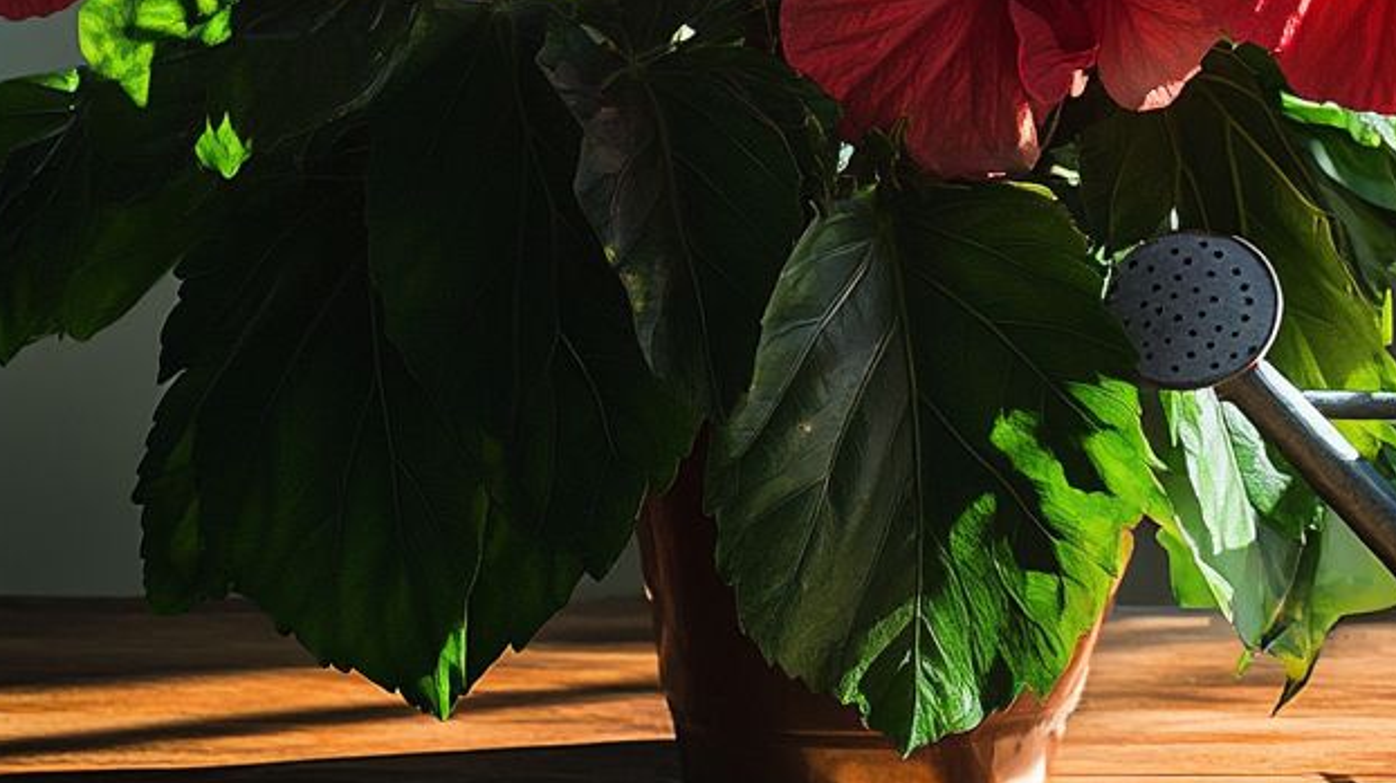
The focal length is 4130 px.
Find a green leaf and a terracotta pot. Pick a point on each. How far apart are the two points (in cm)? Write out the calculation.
Green leaf: at (510, 315), depth ≈ 79.1 cm
Terracotta pot: at (795, 719), depth ≈ 89.6 cm
Gap across the image ≈ 10.9 cm
Depth gap = 89.6 − 79.1 = 10.5 cm
Distance = √(gap across the image² + depth gap²) = √(10.9² + 10.5²) = 15.1 cm
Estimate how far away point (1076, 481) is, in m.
0.805
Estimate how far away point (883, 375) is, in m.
0.808
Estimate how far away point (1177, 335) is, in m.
0.808
